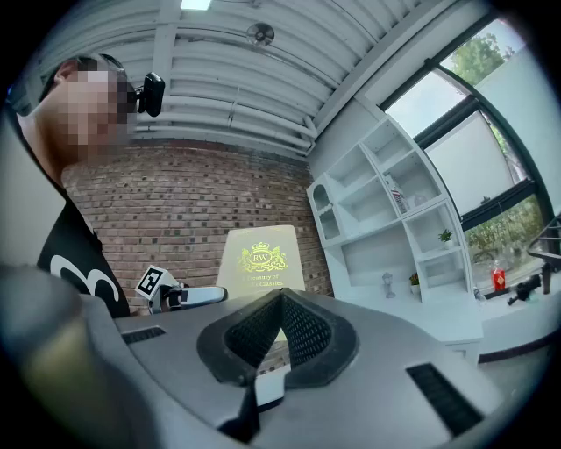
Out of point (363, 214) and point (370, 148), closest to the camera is point (370, 148).
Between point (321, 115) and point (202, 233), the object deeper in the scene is point (321, 115).
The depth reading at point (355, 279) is 1.146 metres.
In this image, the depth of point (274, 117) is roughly 1.116 metres.
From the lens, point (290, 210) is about 1.339 metres away.
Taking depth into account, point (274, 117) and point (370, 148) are 0.943 metres apart.
